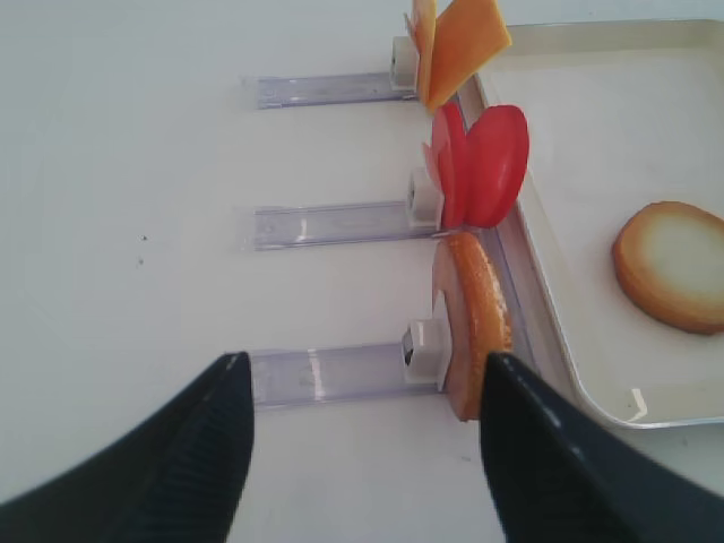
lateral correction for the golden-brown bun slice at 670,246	right
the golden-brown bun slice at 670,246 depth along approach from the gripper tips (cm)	24
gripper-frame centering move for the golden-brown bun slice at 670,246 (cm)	20 right and 6 down
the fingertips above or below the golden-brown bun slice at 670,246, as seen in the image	below
